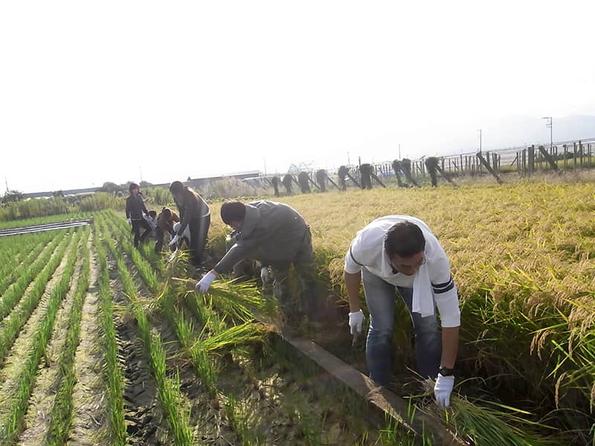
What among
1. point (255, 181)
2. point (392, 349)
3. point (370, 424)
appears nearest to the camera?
point (370, 424)

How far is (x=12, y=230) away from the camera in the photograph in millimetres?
18031

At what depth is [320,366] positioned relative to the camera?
2.77m

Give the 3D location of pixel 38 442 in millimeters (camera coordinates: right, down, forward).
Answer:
(-1516, 1285, 2457)

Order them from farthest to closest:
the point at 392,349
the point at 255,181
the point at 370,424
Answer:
1. the point at 255,181
2. the point at 392,349
3. the point at 370,424

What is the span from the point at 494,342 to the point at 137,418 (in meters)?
2.14

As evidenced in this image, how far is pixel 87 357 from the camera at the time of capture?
355 centimetres

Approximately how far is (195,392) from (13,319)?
8.62 ft

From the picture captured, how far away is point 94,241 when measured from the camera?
35.4 ft

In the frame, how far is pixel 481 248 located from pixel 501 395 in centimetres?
97

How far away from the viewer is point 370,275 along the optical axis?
7.91 feet

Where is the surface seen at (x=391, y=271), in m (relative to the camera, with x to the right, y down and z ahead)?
(0.48, 0.25, 2.14)

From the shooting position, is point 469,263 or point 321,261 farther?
point 321,261

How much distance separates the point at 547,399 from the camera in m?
1.96

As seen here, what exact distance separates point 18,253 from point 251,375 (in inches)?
353

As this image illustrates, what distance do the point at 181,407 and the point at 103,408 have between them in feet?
1.76

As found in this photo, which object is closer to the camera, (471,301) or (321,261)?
(471,301)

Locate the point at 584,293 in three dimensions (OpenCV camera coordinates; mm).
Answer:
(1232, 304, 1801)

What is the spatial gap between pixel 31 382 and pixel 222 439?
5.36 ft

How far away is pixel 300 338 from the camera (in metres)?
3.22

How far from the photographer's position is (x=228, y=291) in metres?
3.45

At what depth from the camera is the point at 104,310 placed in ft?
14.0
